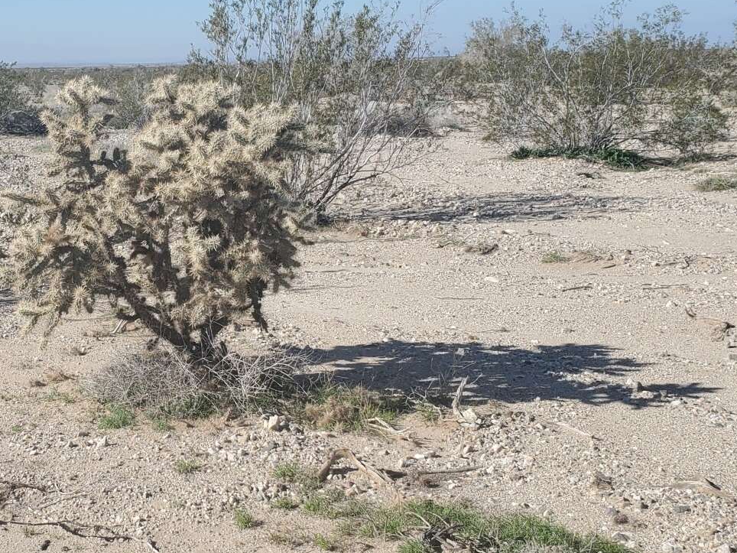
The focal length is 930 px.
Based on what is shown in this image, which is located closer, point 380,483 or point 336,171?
point 380,483

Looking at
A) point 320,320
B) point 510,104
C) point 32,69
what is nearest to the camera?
point 320,320

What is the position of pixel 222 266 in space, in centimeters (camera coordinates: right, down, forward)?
(-108, -7, 675)

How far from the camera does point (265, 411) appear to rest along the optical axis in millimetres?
6943

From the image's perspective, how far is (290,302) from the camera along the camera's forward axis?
10266mm

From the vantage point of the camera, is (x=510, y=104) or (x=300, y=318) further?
(x=510, y=104)

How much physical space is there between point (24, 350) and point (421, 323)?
12.9 feet

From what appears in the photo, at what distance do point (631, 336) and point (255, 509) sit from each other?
4.85m

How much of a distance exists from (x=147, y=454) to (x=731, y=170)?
1660 cm

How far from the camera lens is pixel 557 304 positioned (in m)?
10.5

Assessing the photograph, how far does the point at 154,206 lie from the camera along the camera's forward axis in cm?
672

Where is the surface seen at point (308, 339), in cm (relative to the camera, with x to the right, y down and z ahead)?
(-59, 60, 890)

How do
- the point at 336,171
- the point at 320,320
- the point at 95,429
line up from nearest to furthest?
the point at 95,429 → the point at 320,320 → the point at 336,171

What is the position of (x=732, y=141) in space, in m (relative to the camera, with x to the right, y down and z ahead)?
(8.66, -3.31, 24.27)

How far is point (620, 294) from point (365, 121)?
5257mm

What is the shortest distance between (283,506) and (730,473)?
9.29ft

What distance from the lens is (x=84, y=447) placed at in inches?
251

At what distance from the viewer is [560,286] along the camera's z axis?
11273 millimetres

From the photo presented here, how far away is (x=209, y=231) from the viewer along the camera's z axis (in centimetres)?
672

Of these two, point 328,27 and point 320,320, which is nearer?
point 320,320

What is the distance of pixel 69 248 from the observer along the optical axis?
251 inches

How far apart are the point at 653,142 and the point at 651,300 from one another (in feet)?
40.7

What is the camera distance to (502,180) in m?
19.2
